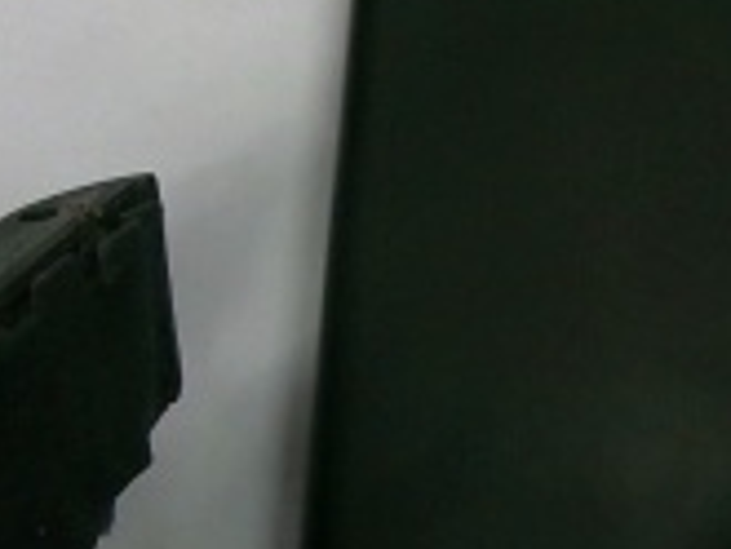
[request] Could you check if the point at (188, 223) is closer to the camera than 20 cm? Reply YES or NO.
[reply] YES
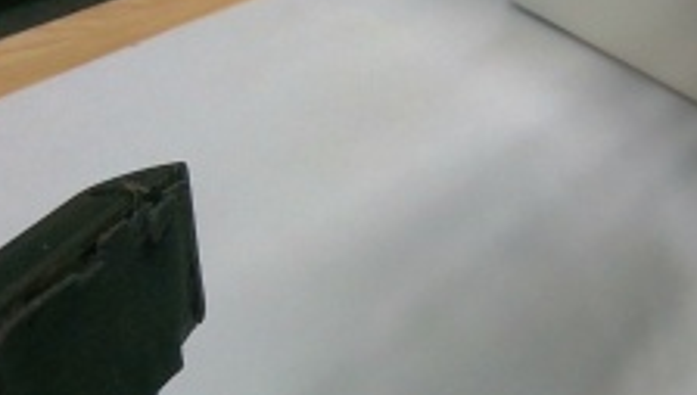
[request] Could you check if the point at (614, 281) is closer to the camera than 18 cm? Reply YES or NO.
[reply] NO
